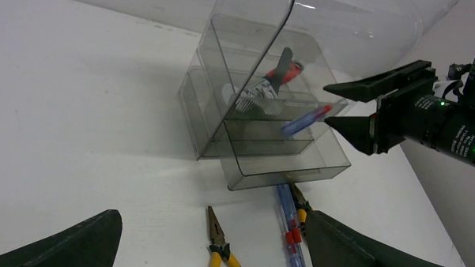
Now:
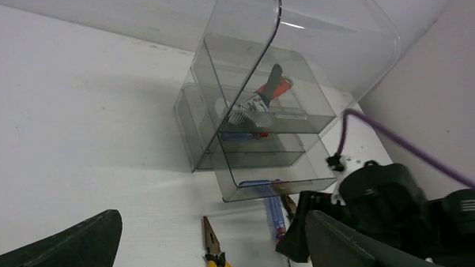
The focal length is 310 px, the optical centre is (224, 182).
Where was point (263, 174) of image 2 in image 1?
[270, 162]
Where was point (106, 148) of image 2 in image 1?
[108, 134]
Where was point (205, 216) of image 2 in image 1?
[209, 206]
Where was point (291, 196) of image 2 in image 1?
[298, 185]
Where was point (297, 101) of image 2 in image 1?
[307, 87]
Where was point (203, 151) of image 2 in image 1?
[209, 138]
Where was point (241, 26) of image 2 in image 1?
[251, 6]
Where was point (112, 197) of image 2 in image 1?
[114, 186]
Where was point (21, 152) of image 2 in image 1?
[21, 138]
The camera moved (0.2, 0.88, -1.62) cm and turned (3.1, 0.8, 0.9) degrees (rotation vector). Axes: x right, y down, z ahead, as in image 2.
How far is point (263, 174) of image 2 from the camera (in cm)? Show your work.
In image 1: (270, 162)
Lens distortion: small
Without the rotation = (270, 162) rotated by (-3.1, -0.8, -0.9) degrees = (265, 178)
Disparity in y = 178 - 174 = 4 px, too small to triangulate
Depth by eye ~ 63.1 cm
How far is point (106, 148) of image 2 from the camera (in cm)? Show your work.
In image 1: (108, 134)
Lens distortion: small
Without the rotation = (108, 134) rotated by (-3.1, -0.8, -0.9) degrees = (103, 153)
Disparity in y = 153 - 148 = 5 px, too small to triangulate
Depth by eye ~ 51.0 cm
